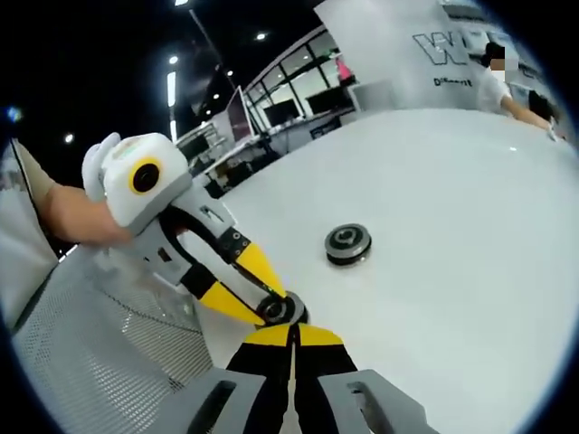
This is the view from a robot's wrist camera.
The actual distance between the spot at (137,240) and the spot at (317,97) is close to 351.3 cm.
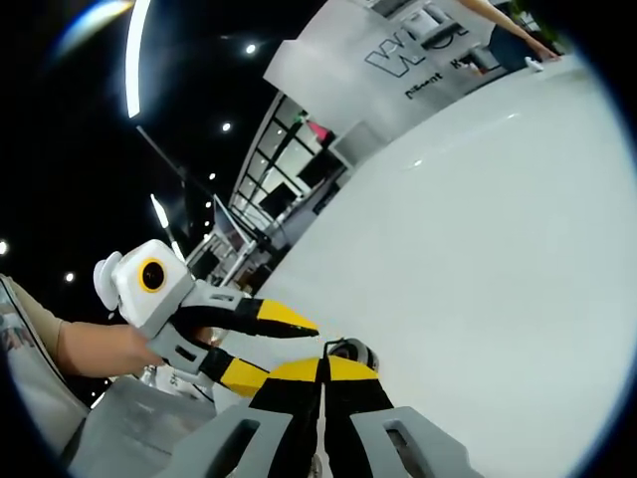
The actual distance between the spot at (429,300) and the spot at (262,175) is close to 461.2 cm.
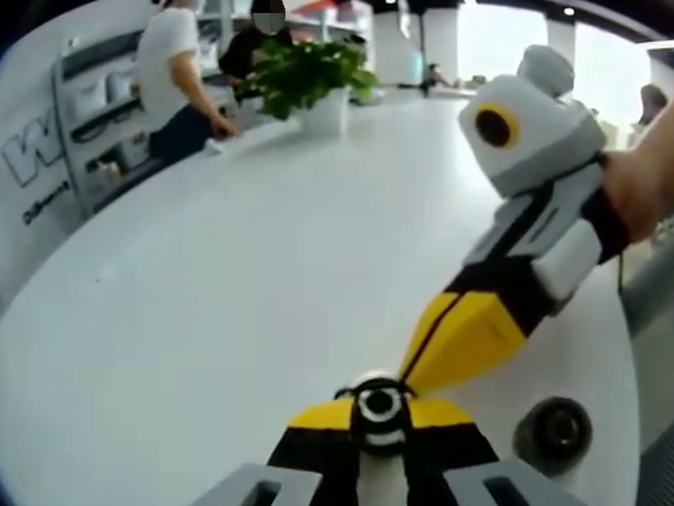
The actual distance between the spot at (222,402) and the spot at (146,163) is close to 208.6 cm.
